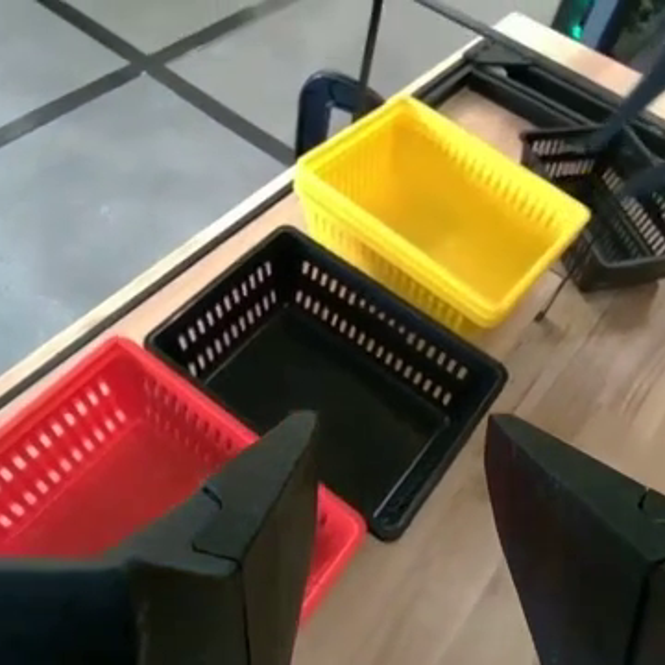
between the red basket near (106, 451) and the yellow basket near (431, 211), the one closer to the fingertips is the red basket.
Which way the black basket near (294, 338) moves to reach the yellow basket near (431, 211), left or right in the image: right.
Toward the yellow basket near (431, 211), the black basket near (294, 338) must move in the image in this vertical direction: up.
